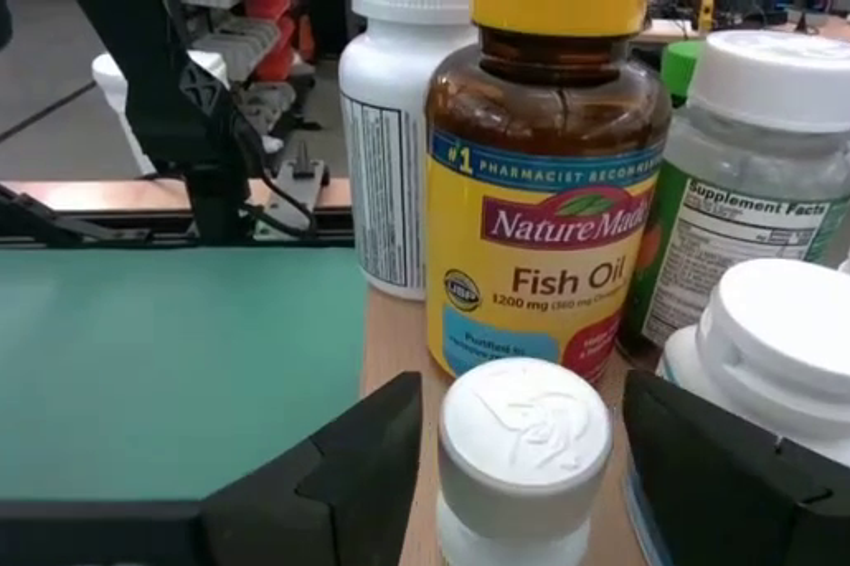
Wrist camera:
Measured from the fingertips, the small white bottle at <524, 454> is 0.8 inches away.
